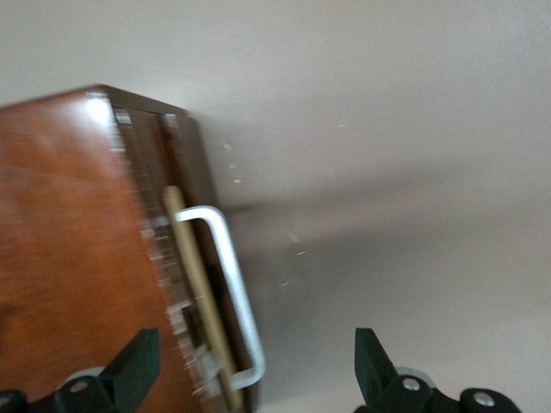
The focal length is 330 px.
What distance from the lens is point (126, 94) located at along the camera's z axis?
21.8cm

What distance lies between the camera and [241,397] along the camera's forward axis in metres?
0.307

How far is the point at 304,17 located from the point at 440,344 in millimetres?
468

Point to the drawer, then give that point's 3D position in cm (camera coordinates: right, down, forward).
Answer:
[186, 284], at (-6.6, 5.4, 24.1)

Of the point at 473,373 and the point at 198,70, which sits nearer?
the point at 198,70

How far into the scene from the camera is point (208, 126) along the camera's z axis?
394 mm

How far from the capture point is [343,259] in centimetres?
43.9

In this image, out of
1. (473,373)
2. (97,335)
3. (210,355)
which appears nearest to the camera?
(97,335)

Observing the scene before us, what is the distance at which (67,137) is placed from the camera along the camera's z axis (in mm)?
192

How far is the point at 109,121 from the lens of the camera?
0.625ft

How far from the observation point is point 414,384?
0.102 m

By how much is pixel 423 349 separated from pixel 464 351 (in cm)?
6.2

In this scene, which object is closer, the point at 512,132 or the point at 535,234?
the point at 512,132

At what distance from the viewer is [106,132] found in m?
0.191

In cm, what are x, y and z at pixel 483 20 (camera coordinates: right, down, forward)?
(23.6, -21.9, 38.1)

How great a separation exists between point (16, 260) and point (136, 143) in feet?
0.341

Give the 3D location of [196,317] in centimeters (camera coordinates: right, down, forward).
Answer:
(-6.0, 7.9, 24.7)

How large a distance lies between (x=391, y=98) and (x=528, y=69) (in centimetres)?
16.7
